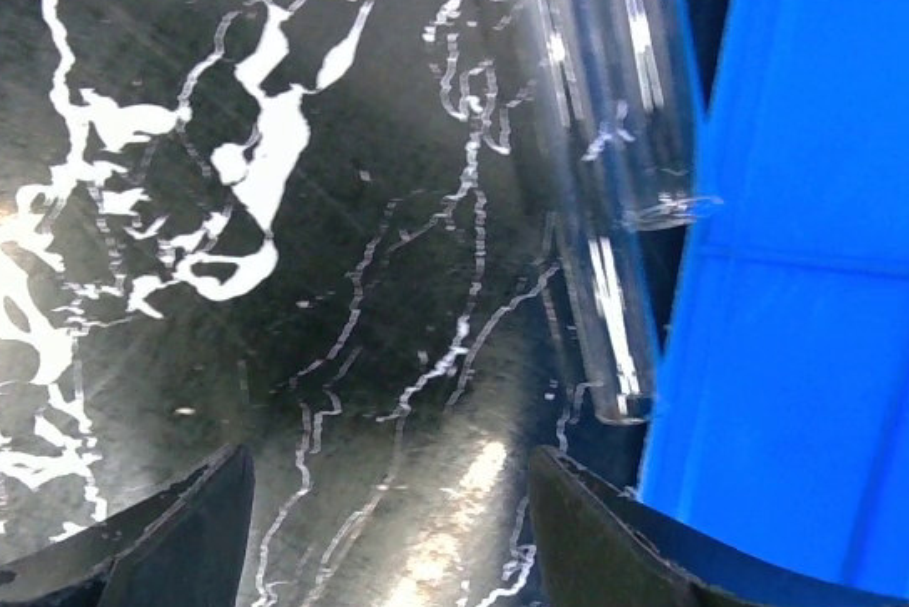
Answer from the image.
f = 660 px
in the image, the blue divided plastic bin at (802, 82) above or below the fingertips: Above
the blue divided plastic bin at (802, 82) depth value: 14.5 centimetres
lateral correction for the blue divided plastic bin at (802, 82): Right
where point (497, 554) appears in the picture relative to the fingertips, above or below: Below
